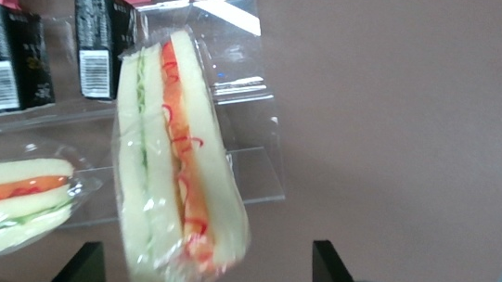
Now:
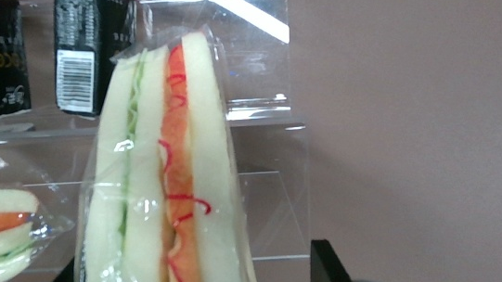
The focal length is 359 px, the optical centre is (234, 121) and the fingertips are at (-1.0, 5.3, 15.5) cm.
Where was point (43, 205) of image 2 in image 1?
[77, 170]
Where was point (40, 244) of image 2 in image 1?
[77, 200]
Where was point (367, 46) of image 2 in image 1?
[330, 34]
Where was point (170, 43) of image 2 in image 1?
[162, 40]
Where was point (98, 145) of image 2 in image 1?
[119, 114]
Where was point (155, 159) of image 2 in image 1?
[161, 118]
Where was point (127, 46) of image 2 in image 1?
[131, 45]
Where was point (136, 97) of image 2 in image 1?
[142, 81]
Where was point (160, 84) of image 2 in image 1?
[158, 70]
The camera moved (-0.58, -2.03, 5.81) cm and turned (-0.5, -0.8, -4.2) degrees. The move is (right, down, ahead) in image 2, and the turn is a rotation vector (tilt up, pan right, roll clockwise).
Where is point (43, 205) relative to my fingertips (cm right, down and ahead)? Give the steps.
In image 1: (77, 170)
Lens distortion: small
Corrected for the turn = (77, 170) rotated by (0.5, 0.8, 4.2) degrees = (80, 155)
Parallax in y = 155 − 205 = -50 px
Pixels from centre = 155 − 121 = 34 px
Depth = (focal length × move down − pixels from centre × move ahead) / parallax = (359 × (-2.03) − 34 × 5.81) / (-50) = (-728.77 − 197.54) / (-50) = -926.31 / (-50) = 18.5 cm
Right of the camera ≈ -10.0 cm
Down from the camera ≈ 4.4 cm
From the fingertips = (right, down, depth) − fingertips = (-10.0, 4.4, 18.5) − (-1.0, 5.3, 15.5) = (-9.0, -0.9, 3.0) cm
Is that point where the fingertips would close? no
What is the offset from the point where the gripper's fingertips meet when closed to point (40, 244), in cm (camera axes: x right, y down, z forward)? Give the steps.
In image 1: (77, 200)
Lens distortion: small
Corrected for the turn = (77, 200) rotated by (0.5, 0.8, 4.2) degrees = (78, 185)
Parallax in y = 185 − 244 = -59 px
Pixels from centre = 185 − 121 = 64 px
Depth = (focal length × move down − pixels from centre × move ahead) / parallax = (359 × (-2.03) − 64 × 5.81) / (-59) = (-728.77 − 371.84) / (-59) = -1100.61 / (-59) = 18.7 cm
Right of the camera ≈ -10.3 cm
Down from the camera ≈ 6.4 cm
From the fingertips = (right, down, depth) − fingertips = (-10.3, 6.4, 18.7) − (-1.0, 5.3, 15.5) = (-9.3, 1.1, 3.2) cm
Is that point where the fingertips would close? no
